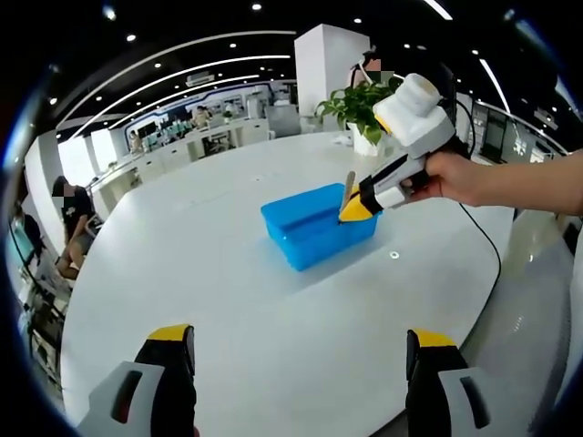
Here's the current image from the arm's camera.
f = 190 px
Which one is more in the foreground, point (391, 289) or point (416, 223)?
point (391, 289)
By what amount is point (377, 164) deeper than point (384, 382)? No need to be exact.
46 cm
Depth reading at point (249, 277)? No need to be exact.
27 cm
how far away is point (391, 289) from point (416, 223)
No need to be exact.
18 cm
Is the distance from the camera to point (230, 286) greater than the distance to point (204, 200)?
no
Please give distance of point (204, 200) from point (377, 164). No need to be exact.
57 cm
